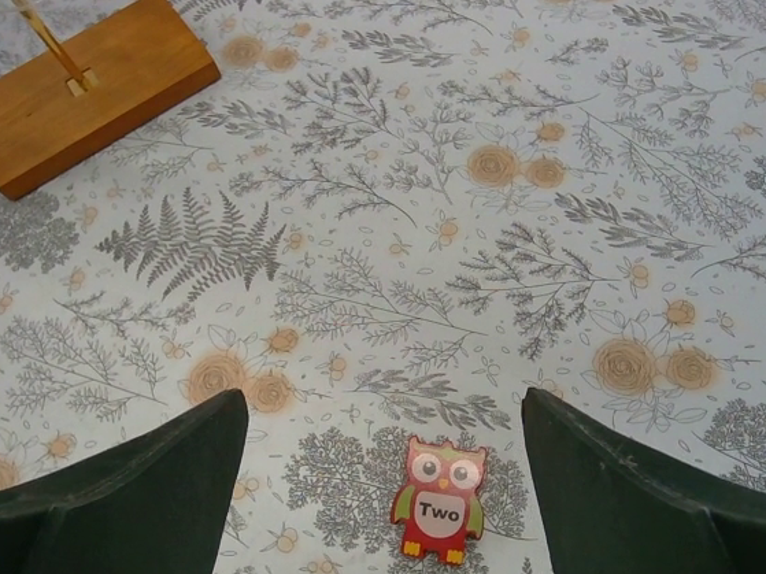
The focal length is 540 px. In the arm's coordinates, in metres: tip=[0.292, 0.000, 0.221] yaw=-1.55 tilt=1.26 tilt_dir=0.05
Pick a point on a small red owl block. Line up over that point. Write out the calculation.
Small red owl block: at (437, 504)
Where the gripper would land: (419, 483)
Gap right in the image ≈ 0.011 m
Gap up in the image ≈ -0.013 m
Image right, in the arm's axes = (cos(yaw), sin(yaw)) = (cos(-1.55), sin(-1.55)) = (0.021, -1.000)
Image up, in the arm's axes = (-sin(yaw), cos(yaw)) = (1.000, 0.021)
Move = gap right × image right + gap up × image up = 0.011 × (0.021, -1.000) + (-0.013) × (1.000, 0.021) = (-0.013, -0.011) m
Goal = tip + move = (0.292, 0.000) + (-0.013, -0.011) = (0.279, -0.011) m
Distance to move = √((-0.013)² + (-0.011)²) = 0.017 m
Already lined up (within 0.02 m)? 0.017 < 0.02, so yes
